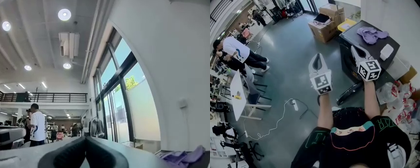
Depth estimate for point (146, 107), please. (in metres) 1.47 m
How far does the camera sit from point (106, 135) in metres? 2.74 m
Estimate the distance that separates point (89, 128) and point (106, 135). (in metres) 0.83 m
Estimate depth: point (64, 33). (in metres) 2.98 m
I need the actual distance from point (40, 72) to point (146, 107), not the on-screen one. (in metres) 6.17 m
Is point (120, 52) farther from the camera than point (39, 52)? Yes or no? no
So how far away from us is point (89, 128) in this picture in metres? 2.98 m
